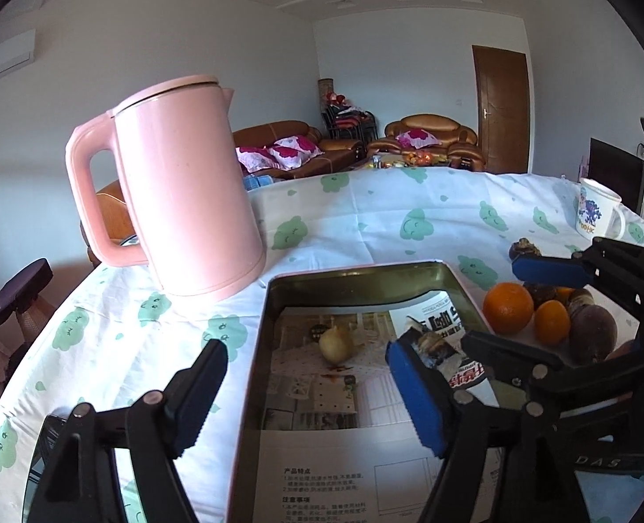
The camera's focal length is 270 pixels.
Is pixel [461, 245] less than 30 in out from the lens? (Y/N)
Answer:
Y
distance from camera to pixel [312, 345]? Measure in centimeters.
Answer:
20.7 cm from the camera.
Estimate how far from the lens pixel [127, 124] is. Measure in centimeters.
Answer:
It's about 17.1 cm away.
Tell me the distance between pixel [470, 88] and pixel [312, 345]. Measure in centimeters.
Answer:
My estimate is 447.6 cm.
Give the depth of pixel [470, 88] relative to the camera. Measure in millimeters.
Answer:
Somewhere near 2982 mm.
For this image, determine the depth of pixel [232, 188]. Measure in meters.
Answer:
0.256 m or so.
